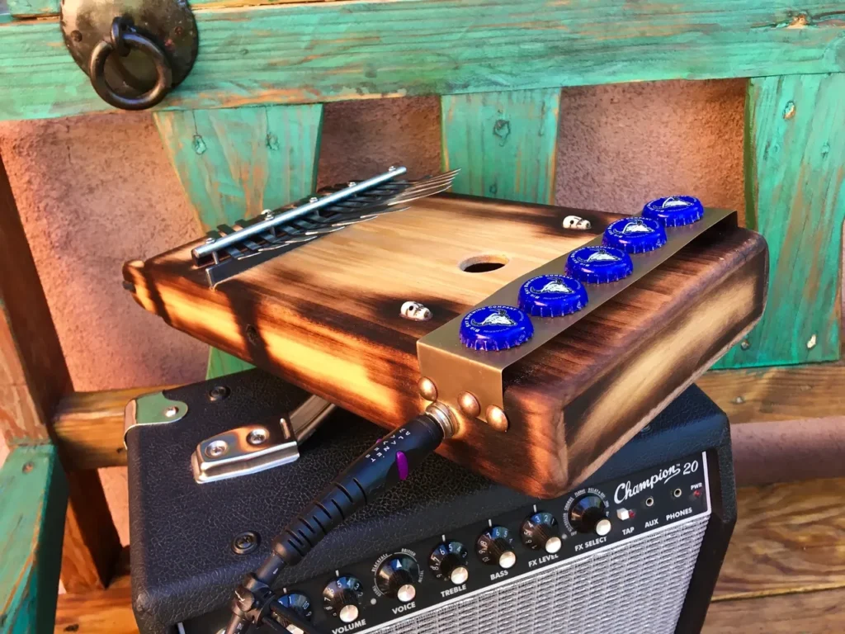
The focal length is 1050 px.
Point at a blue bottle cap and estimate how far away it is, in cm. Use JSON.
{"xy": [552, 295], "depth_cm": 50.7}
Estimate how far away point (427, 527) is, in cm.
55.1
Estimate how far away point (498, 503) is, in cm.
56.1
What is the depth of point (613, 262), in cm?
53.1
